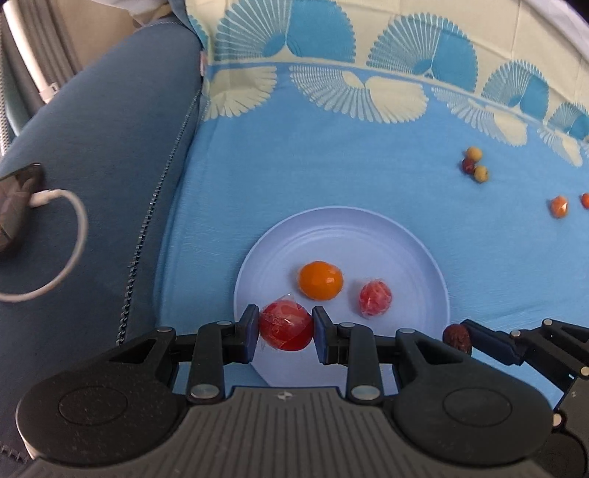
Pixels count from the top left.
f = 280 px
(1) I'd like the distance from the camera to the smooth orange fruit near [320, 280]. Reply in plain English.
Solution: The estimated depth of the smooth orange fruit near [320, 280] from the camera is 238 millimeters.
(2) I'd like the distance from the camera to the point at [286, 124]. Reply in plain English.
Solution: The estimated depth of the point at [286, 124] from the camera is 400 millimeters.
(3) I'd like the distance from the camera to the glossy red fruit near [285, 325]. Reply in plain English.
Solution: The estimated depth of the glossy red fruit near [285, 325] from the camera is 134 millimeters.
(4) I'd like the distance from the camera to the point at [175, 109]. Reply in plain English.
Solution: The estimated depth of the point at [175, 109] from the camera is 321 millimeters.
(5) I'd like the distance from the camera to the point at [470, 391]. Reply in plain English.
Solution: The estimated depth of the point at [470, 391] from the camera is 51 millimeters.
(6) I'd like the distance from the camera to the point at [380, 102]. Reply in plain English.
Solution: The estimated depth of the point at [380, 102] from the camera is 433 millimeters.
